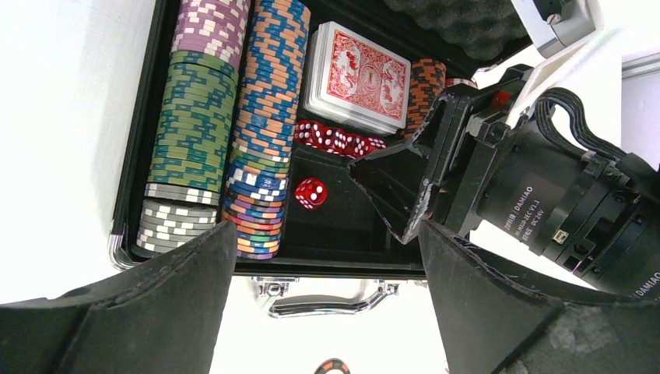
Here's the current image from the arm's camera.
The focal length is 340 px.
<question>Estimate how far the point at 110,291 lies from the point at 345,67 in the physical scene. I need it in millimeters.</question>
<answer>Looks like 227 mm.</answer>
<question>Range to the point at 110,291, in millimeters?</question>
<answer>Approximately 74 mm.</answer>
<question>What's the camera's distance to the point at 319,219, in millimeters?</question>
<answer>The depth is 269 mm.</answer>
<question>Next, the distance between the point at 493,235 and the point at 3,138. I need it in millimeters.</question>
<answer>I'd say 452 mm.</answer>
<question>How much distance separates the camera from the point at 141,245, in millimeters?</question>
<answer>I'd say 174 mm.</answer>
<question>Determine whether the point at 345,67 is located at a distance greater than 200 mm from the camera.</question>
<answer>Yes</answer>
<question>Is the point at 258,18 nearer the camera than the point at 3,138, or is it the reverse?</question>
<answer>The point at 3,138 is closer.</answer>
<question>Range to the point at 493,235, in millimeters?</question>
<answer>That's 414 mm.</answer>
